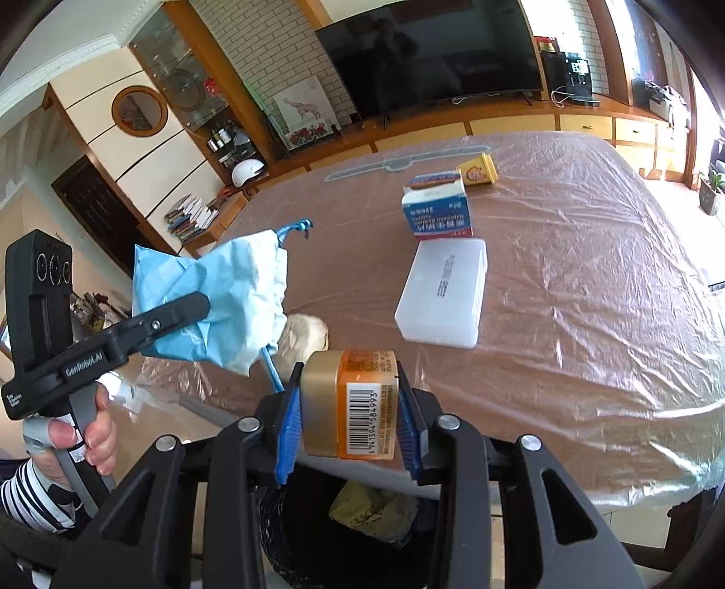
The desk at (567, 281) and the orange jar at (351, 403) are 18.3 centimetres apart.
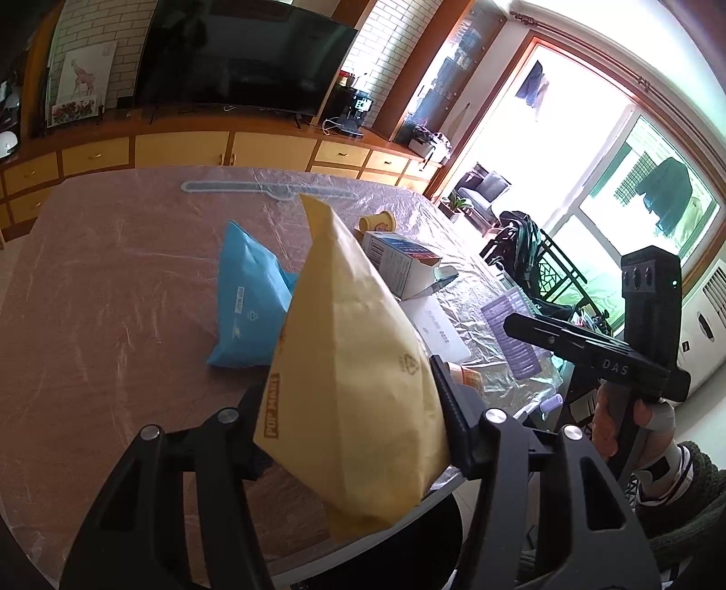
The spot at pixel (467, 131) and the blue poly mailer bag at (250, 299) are 274.3 centimetres apart.
